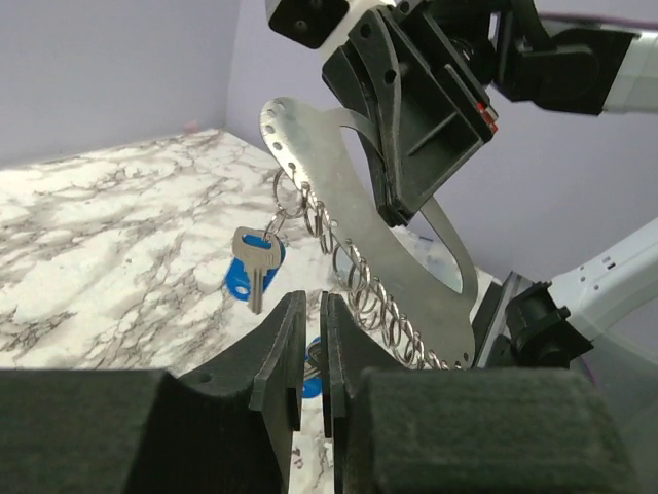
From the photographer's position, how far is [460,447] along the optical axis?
0.030 m

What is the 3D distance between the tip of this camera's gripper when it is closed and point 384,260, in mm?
45

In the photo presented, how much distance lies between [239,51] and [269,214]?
43.1 cm

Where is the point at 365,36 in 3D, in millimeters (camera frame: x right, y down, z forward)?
(19, -124, 231)

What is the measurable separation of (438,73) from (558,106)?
0.124m

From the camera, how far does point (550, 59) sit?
273mm

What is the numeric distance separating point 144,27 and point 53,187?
1.064 feet

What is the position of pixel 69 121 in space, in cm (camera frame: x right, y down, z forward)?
(-44.7, -22.1, 67.7)

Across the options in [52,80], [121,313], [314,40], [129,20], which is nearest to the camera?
[314,40]

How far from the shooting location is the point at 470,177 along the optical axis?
2.453ft

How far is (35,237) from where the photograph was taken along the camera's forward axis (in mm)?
518

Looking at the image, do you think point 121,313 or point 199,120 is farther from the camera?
point 199,120

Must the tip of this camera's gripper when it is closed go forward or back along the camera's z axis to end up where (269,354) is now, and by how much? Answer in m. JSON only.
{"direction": "back", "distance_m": 0.061}

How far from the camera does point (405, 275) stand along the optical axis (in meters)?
0.185

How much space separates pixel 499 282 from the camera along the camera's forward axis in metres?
0.779

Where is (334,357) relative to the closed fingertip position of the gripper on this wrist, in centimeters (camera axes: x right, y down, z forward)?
(0.7, 0.4, -6.2)

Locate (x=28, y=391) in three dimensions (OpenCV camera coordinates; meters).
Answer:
(-0.025, 0.011, 0.032)

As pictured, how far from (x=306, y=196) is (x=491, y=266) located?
70.6 cm

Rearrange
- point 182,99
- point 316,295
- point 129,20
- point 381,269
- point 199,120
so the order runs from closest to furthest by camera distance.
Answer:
1. point 381,269
2. point 316,295
3. point 129,20
4. point 182,99
5. point 199,120

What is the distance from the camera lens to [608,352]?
2.152 ft

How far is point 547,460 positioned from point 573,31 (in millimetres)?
331

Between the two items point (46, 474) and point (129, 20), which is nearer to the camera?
point (46, 474)

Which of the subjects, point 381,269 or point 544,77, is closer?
point 381,269

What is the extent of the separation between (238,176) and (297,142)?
65.3 cm

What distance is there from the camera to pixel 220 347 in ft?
1.512

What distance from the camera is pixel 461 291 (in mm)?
205

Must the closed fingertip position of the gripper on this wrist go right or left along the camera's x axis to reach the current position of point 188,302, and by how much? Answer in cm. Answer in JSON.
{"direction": "left", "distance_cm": 17.3}
